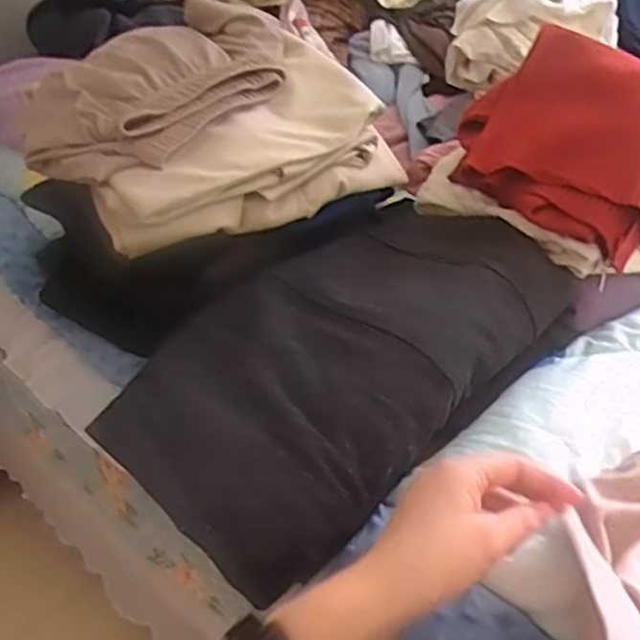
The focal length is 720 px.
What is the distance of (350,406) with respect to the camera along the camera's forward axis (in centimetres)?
51.7

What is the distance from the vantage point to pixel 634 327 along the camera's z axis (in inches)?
27.19

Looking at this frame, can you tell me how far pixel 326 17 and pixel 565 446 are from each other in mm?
737

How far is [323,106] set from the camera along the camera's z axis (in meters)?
0.644

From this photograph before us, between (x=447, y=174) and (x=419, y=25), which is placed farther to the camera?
(x=419, y=25)

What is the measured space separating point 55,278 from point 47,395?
121mm

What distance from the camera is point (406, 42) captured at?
1.049 meters

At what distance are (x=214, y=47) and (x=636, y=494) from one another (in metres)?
0.488

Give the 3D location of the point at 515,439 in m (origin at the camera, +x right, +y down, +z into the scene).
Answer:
(0.154, 0.094, 0.564)

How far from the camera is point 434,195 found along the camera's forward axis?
75.6 cm

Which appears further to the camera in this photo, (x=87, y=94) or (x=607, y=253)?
(x=607, y=253)

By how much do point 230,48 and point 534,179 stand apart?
30.1 centimetres

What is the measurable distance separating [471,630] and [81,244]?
499mm

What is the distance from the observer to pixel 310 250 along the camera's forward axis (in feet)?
2.132

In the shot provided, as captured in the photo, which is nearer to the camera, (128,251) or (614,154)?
(128,251)

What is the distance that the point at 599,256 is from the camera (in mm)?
651

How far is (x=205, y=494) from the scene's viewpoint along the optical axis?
48.9 cm

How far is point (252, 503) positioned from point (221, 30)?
43.0 cm

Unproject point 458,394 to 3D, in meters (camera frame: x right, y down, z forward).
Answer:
(0.108, 0.058, 0.558)

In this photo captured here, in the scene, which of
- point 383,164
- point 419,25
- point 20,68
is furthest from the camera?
point 419,25

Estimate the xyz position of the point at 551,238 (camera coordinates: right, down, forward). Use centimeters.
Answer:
(21.0, -7.4, 65.5)

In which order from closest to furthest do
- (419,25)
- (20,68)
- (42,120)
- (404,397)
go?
(404,397)
(42,120)
(20,68)
(419,25)

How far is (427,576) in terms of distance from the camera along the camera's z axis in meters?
0.381
